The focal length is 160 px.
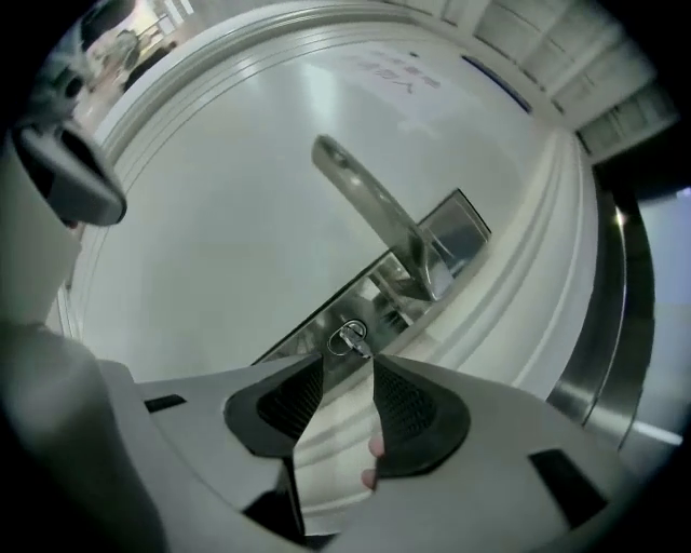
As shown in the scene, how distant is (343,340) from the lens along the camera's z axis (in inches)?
5.64

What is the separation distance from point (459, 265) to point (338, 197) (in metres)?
0.146

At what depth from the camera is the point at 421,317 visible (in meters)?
0.150

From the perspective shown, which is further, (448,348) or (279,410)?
(448,348)

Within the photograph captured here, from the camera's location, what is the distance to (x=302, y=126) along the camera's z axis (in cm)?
16.2

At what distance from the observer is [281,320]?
5.92 inches

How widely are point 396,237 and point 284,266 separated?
0.360ft

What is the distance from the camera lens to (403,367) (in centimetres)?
8.1

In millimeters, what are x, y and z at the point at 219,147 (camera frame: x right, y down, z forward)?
(-177, -178, 157)

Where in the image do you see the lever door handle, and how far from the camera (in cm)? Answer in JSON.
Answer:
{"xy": [371, 211], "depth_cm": 9.2}

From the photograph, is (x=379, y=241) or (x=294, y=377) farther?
(x=379, y=241)

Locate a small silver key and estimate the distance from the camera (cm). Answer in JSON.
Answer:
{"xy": [349, 339], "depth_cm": 14.3}

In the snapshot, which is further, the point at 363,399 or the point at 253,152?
the point at 253,152

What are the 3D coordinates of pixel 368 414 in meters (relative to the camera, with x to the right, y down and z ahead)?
(0.020, 0.126, 0.120)

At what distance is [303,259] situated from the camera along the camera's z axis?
15.4 cm

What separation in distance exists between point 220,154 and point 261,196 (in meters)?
0.108

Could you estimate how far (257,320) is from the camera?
0.149m

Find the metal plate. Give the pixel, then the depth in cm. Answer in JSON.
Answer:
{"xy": [323, 323], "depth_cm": 14.5}

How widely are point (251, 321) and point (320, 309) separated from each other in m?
0.074

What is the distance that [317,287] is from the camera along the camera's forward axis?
0.503 ft
